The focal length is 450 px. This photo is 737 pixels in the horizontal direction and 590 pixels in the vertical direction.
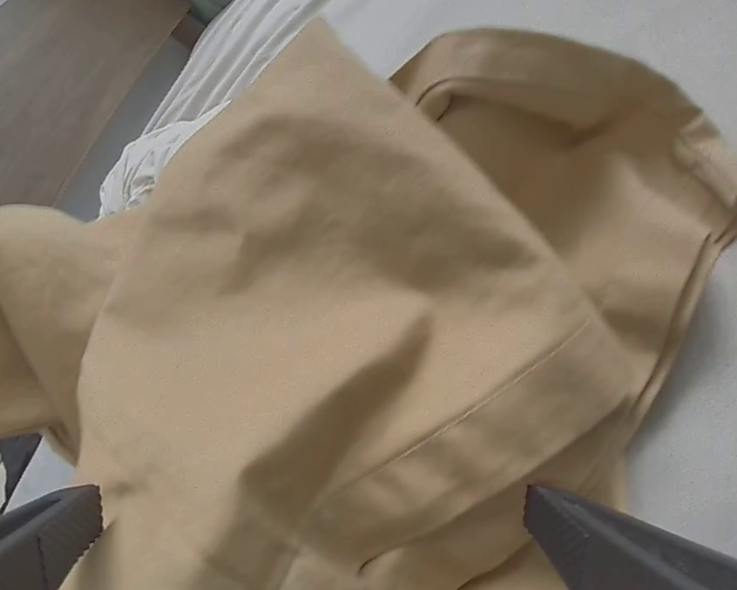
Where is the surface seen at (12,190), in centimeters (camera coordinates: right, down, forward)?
(-70.3, -20.3, 71.7)

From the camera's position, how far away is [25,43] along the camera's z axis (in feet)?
2.499

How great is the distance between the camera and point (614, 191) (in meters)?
0.119

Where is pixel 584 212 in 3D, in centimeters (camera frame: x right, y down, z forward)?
(6.2, -2.3, 12.3)

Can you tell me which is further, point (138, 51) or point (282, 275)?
point (138, 51)

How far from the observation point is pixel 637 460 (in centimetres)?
10.7

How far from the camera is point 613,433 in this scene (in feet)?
0.327

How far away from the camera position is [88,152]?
0.845 m

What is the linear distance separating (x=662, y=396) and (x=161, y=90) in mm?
1306

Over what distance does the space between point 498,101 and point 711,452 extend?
0.105 metres

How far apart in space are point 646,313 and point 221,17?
1.258 meters

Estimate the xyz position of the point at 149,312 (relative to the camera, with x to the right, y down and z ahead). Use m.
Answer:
(-0.058, 0.005, 0.112)

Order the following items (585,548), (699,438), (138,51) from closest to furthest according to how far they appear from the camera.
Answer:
1. (585,548)
2. (699,438)
3. (138,51)

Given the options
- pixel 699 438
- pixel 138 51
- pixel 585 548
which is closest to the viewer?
pixel 585 548

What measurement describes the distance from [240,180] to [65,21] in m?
1.187

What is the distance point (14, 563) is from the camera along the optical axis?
2.05 inches

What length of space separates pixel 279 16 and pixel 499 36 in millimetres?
586

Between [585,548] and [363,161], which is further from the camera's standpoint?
[363,161]

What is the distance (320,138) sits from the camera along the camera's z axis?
4.19 inches

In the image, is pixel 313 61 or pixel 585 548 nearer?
pixel 585 548

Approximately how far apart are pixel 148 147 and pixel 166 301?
0.455 metres

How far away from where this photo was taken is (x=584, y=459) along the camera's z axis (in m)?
0.099

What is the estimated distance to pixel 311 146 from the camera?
107mm
